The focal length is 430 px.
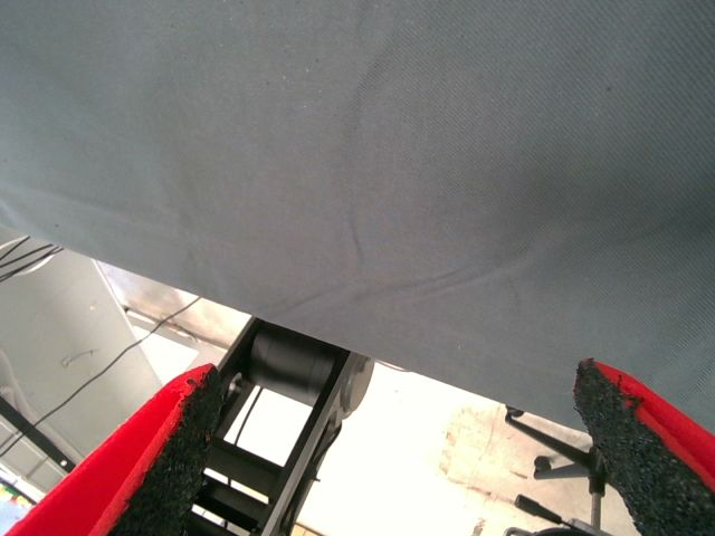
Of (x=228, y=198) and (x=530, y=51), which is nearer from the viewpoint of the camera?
(x=530, y=51)

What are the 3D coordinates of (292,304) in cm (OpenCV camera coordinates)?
(-4.3, 1.8, 27.4)

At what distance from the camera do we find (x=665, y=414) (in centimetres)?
7.7

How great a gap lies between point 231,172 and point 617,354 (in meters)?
0.208

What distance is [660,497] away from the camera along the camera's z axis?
0.072 metres

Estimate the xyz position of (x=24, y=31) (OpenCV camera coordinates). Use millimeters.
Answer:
(-172, -125, 218)

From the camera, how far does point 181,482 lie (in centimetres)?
7.8

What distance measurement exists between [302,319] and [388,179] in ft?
0.415

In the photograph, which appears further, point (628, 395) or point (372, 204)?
point (372, 204)

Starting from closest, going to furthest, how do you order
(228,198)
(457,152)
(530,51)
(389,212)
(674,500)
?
(674,500)
(530,51)
(457,152)
(389,212)
(228,198)

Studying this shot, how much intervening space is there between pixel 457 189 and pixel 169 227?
0.619ft

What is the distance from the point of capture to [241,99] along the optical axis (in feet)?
0.629

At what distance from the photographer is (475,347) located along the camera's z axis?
0.233m

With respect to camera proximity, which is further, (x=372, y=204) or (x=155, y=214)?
(x=155, y=214)

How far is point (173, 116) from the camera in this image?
213mm

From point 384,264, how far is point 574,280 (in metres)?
0.088

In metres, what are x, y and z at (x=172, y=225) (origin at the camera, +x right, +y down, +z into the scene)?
(-0.119, -0.032, 0.271)

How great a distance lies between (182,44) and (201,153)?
5.3cm

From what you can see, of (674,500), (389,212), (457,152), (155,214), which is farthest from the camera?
(155,214)

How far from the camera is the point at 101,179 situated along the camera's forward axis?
0.271 m

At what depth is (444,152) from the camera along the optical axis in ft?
0.559

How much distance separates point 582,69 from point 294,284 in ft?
0.596

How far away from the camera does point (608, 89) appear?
135 millimetres
